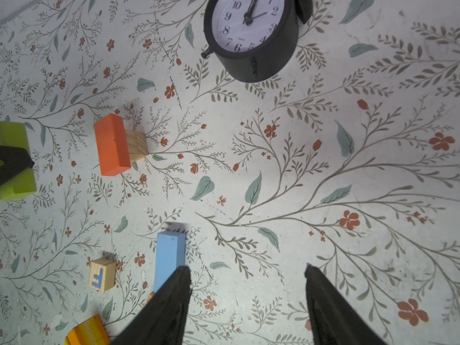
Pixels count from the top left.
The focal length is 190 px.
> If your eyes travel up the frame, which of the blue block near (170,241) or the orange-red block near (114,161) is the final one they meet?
The orange-red block
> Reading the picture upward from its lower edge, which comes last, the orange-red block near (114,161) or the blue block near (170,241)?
The orange-red block
